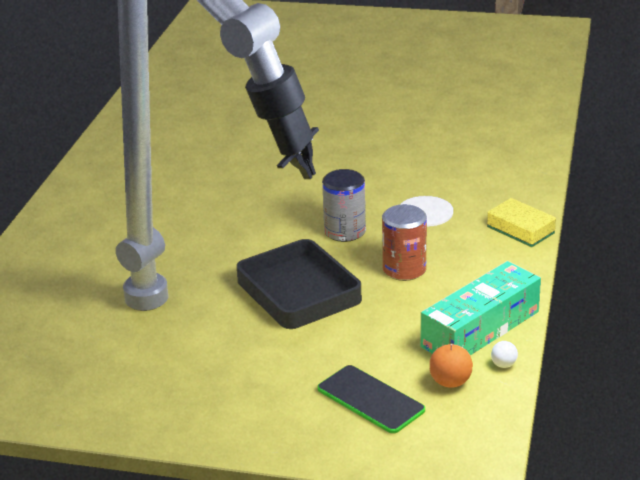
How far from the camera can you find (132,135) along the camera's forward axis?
2.026 meters

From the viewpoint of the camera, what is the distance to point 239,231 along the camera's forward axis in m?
2.399

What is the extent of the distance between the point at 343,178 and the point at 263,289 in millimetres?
271

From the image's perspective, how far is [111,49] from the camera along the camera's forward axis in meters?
4.691

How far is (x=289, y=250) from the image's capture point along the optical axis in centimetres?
229.8

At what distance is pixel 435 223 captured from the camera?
7.844ft

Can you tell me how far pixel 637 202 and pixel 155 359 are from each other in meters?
1.977

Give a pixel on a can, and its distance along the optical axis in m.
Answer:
[344,205], 2.313 m

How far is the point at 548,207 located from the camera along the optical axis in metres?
2.432

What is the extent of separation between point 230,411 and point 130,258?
0.333 m

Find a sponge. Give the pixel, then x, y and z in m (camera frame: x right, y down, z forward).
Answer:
[521,222], at (0.350, -0.030, 2.328)

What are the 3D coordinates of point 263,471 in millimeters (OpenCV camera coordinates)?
(-78, 321, 1859)

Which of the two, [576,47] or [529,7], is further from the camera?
[529,7]

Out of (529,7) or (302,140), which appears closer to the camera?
(302,140)

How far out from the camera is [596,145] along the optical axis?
3.970 m

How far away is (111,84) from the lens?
14.595 feet

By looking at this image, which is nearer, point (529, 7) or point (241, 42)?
point (241, 42)

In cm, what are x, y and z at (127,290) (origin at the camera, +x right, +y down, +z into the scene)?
(-31.4, 8.2, 219.1)

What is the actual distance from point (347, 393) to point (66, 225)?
72.2 centimetres
